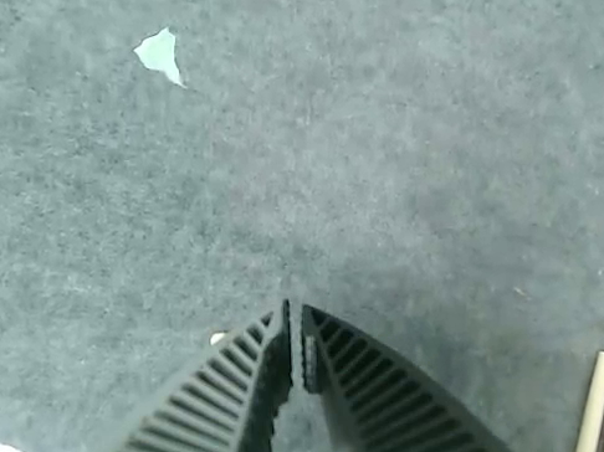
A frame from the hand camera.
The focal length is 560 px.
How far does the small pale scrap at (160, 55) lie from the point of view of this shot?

about 201 millimeters

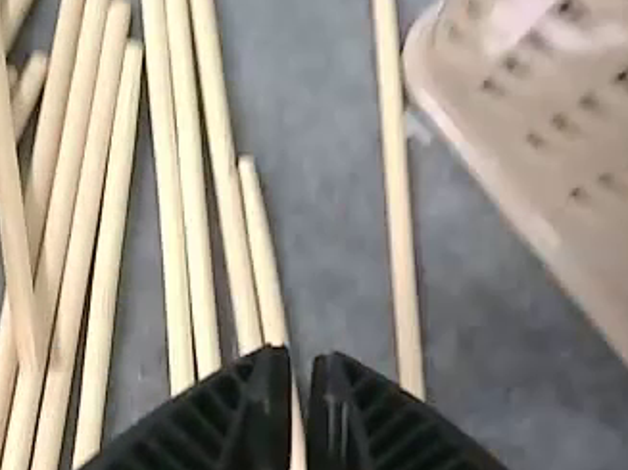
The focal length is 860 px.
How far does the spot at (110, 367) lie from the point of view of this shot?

about 208 millimeters

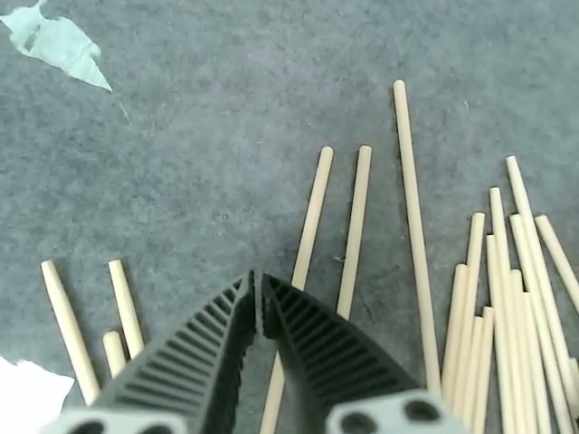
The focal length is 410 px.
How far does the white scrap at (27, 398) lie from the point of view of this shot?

about 148 millimeters

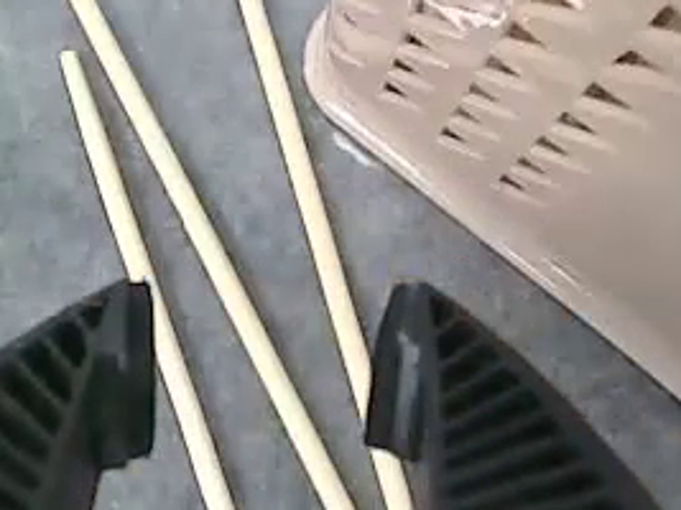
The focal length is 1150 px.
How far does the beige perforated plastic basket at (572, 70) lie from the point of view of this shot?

about 178 millimeters

